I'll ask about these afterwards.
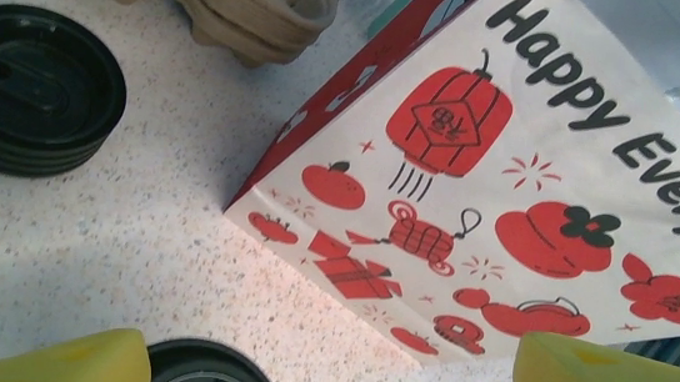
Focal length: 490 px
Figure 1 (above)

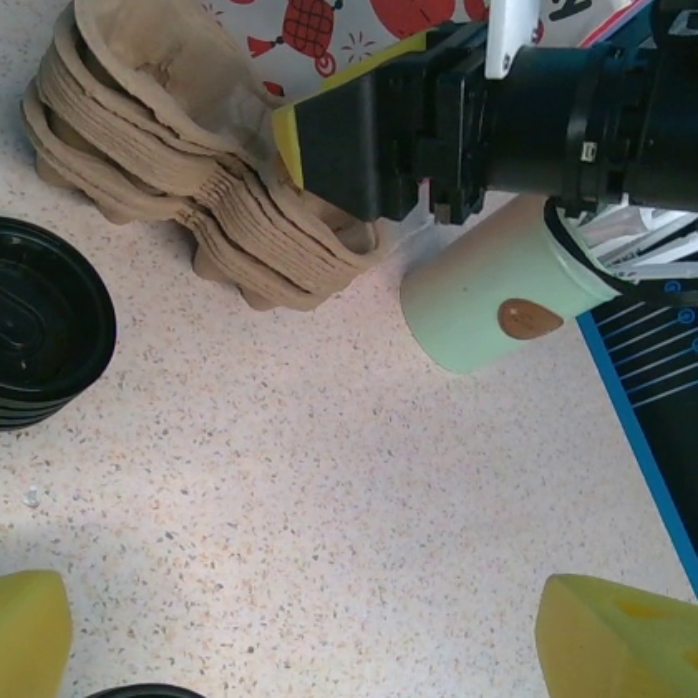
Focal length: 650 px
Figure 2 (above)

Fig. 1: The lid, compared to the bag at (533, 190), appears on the left side in the image.
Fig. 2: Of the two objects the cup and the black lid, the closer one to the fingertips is the black lid.
